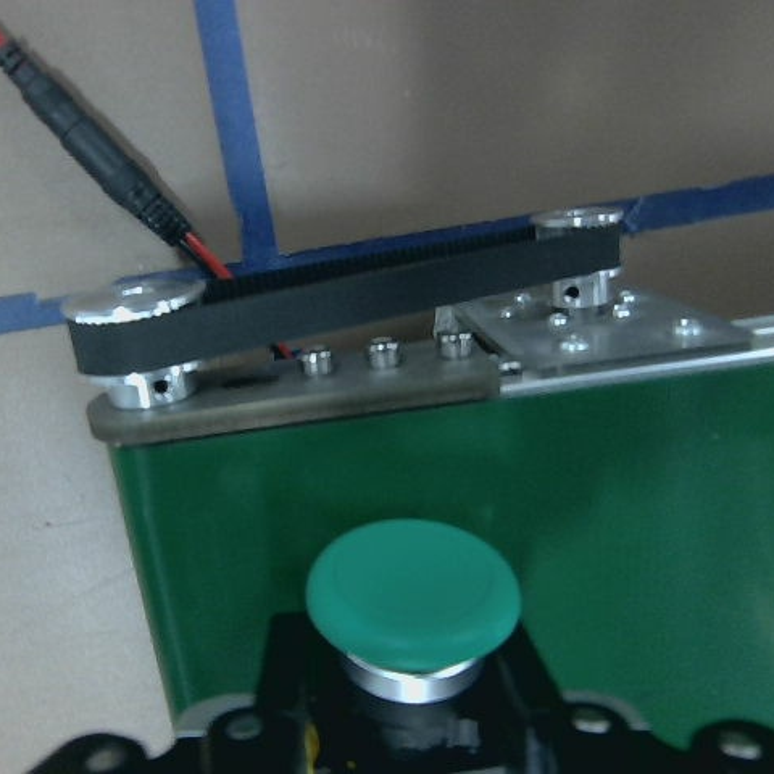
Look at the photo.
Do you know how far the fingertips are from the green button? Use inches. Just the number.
1.3
